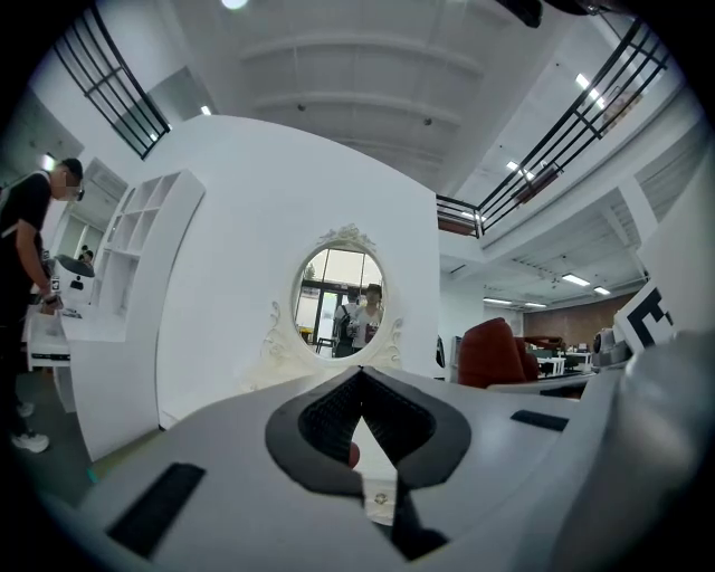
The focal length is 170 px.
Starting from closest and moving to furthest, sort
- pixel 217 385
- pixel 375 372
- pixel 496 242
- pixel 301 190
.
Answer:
pixel 375 372, pixel 217 385, pixel 301 190, pixel 496 242

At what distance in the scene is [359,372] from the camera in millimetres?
98

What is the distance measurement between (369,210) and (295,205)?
419mm

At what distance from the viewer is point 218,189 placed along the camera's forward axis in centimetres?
87.3

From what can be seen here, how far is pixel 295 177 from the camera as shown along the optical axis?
0.93 meters

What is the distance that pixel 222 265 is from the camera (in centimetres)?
76.0

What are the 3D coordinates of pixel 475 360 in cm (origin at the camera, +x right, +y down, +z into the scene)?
(11.2, 7.4, 13.6)

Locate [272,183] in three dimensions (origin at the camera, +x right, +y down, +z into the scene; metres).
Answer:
(-0.548, -0.632, 0.905)

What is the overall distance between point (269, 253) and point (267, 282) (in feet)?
0.51

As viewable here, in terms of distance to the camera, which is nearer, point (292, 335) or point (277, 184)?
point (292, 335)

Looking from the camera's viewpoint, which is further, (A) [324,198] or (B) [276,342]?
(A) [324,198]

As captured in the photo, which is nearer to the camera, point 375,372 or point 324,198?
point 375,372

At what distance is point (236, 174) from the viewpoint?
910mm

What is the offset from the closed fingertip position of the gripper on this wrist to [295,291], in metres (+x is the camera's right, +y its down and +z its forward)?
(-0.318, -0.018, 0.684)

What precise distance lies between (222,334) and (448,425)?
3.149 ft

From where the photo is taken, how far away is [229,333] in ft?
2.23

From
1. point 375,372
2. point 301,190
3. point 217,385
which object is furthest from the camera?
point 301,190

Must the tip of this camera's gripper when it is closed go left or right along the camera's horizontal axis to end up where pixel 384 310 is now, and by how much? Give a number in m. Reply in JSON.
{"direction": "right", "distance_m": 0.111}

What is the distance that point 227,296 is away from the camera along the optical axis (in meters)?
0.72

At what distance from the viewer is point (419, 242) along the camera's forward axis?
0.88 meters

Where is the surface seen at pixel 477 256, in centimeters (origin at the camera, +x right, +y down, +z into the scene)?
(238.9, -55.4, 298.1)

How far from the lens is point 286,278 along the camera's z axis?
762 mm

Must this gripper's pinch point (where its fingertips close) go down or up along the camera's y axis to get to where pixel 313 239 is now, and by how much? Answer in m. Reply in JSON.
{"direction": "up", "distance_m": 0.277}

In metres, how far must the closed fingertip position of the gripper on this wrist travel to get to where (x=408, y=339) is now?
0.69

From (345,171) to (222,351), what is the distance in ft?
4.07

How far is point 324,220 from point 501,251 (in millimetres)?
3006

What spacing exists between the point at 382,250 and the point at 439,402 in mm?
785
